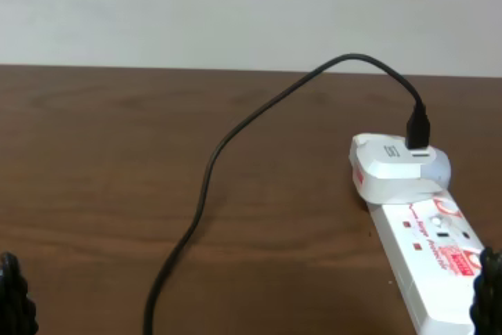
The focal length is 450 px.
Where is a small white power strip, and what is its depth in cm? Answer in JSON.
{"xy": [432, 244], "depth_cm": 30.1}
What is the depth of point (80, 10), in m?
0.58
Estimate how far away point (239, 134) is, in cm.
47.2
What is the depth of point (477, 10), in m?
0.58
